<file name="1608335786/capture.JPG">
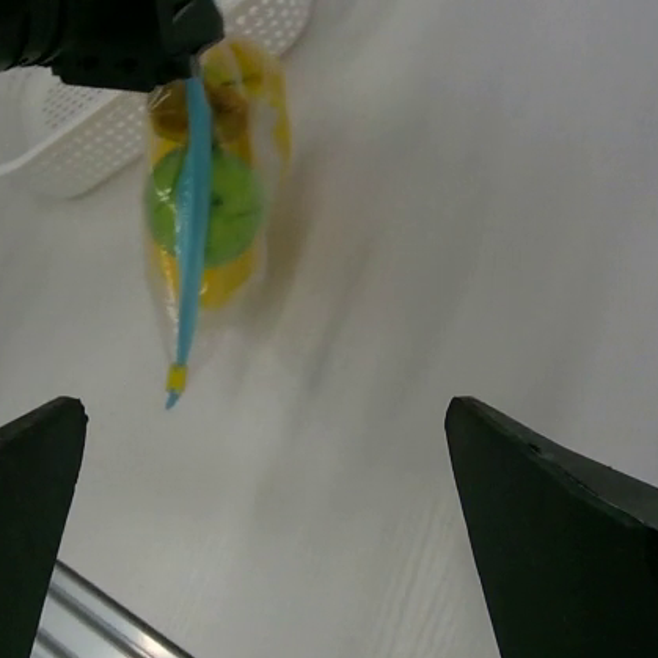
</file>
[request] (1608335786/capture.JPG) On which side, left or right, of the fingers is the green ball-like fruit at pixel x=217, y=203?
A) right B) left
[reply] B
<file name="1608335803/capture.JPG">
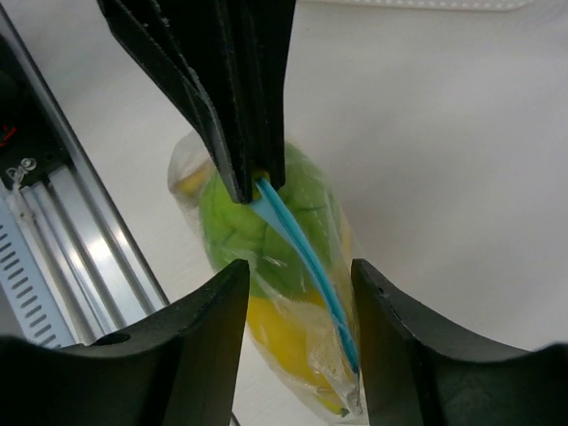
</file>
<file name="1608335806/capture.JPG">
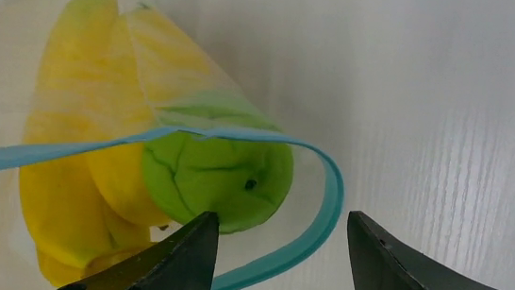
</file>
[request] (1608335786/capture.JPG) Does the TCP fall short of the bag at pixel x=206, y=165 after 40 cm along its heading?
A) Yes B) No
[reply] B
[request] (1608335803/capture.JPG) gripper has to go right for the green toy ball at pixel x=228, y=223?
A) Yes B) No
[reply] B
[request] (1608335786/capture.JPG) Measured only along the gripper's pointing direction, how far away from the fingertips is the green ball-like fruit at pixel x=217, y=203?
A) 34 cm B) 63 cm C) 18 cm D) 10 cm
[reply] C
